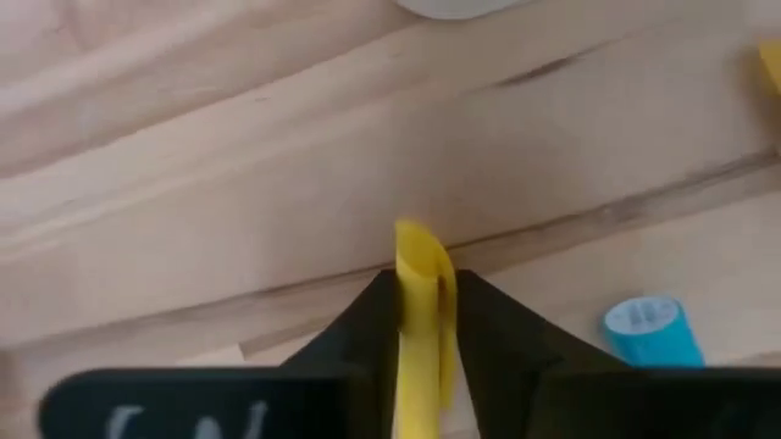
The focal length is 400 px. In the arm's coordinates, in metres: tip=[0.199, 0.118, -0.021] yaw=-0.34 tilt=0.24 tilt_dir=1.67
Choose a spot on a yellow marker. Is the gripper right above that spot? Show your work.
Yellow marker: at (420, 287)
Where the gripper would land: (430, 292)
Gap right in the picture ≈ -0.002 m
Gap up in the picture ≈ 0.006 m
Picture right, in the arm's axes = (cos(yaw), sin(yaw)) = (cos(-0.34), sin(-0.34)) = (0.943, -0.333)
Picture up, in the arm's axes = (-sin(yaw), cos(yaw)) = (0.333, 0.943)
Move = gap right × picture right + gap up × picture up = -0.002 × (0.943, -0.333) + 0.006 × (0.333, 0.943) = (0.000, 0.006) m
Target = tip + move = (0.199, 0.118) + (0.000, 0.006) = (0.199, 0.124) m
Distance to move = √(0.000² + 0.006²) = 0.006 m
Lined up (within 0.02 m)? 0.006 < 0.02, so yes
